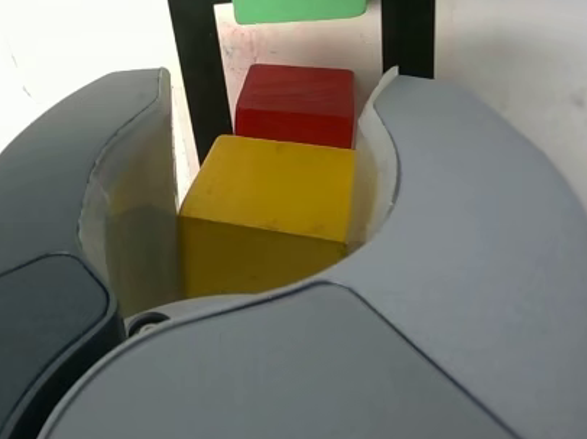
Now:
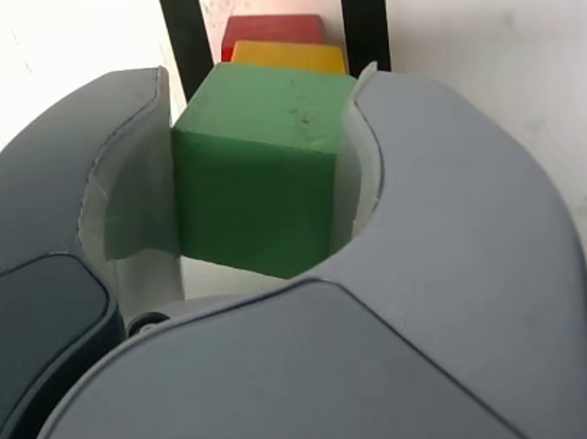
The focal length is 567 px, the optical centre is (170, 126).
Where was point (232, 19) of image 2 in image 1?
[254, 69]
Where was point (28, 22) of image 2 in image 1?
[29, 45]
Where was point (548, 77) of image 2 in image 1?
out of view
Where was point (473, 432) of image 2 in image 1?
on the gripper
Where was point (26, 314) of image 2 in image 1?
on the gripper
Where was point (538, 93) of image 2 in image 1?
out of view
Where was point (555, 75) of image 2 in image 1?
out of view
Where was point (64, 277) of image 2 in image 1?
on the gripper
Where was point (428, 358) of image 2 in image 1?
on the gripper
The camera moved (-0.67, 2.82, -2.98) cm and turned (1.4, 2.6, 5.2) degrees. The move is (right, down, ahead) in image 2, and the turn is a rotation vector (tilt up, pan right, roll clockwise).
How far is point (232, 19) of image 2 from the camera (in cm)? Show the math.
Same point in image 1: (254, 69)
Lens distortion: small
Corrected for the turn = (254, 69) rotated by (-1.4, -2.6, -5.2) degrees = (223, 77)
Parallax in y = 77 - 19 = 58 px
Pixels from centre = 77 - 126 = -49 px
Depth = (focal length * move down - pixels from centre * move ahead) / parallax = (567 * 2.82 - (-49) * (-2.98)) / 58 = (1598.94 - 146.02) / 58 = 1452.92 / 58 = 25.1 cm
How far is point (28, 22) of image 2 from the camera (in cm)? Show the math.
Same point in image 1: (29, 45)
Lens distortion: small
Corrected for the turn = (29, 45) rotated by (-1.4, -2.6, -5.2) degrees = (-4, 73)
Parallax in y = 73 - 22 = 51 px
Pixels from centre = 73 - 126 = -53 px
Depth = (focal length * move down - pixels from centre * move ahead) / parallax = (567 * 2.82 - (-53) * (-2.98)) / 51 = (1598.94 - 157.94) / 51 = 1441 / 51 = 28.3 cm
